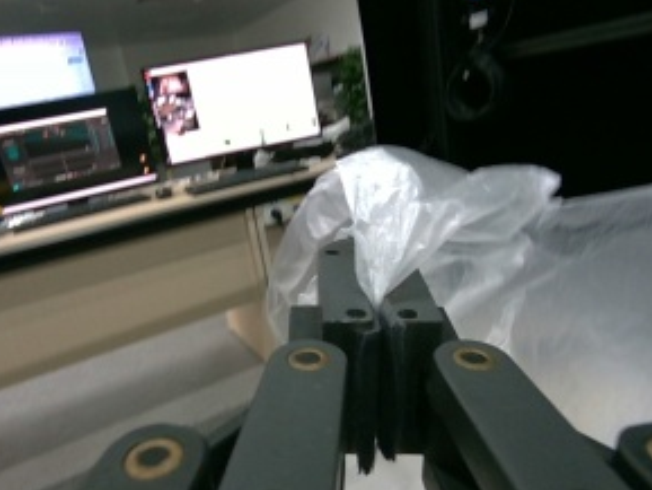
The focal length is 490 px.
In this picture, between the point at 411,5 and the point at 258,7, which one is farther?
the point at 258,7

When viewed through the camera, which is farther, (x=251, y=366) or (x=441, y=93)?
(x=251, y=366)

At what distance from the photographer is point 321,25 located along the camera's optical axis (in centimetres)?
461.6

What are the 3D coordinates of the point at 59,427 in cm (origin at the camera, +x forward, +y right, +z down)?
(176.9, -97.5, 67.0)

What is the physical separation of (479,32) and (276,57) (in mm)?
823

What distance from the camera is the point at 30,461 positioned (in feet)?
5.264

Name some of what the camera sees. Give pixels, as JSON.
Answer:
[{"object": "bag", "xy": [562, 281]}]

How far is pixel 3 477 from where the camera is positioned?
1548 millimetres

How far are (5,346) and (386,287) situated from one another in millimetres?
1627

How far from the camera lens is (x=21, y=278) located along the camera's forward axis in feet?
4.502

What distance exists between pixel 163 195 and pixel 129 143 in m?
0.282

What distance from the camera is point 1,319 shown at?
1.370 m

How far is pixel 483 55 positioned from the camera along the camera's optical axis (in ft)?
4.057

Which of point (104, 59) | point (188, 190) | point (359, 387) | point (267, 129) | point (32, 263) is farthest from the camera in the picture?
point (104, 59)

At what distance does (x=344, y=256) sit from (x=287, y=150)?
1.920 metres

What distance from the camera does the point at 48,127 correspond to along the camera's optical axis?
1.661m

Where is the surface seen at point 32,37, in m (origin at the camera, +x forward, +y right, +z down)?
(4.057, -2.462, -1.744)

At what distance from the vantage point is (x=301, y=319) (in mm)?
91
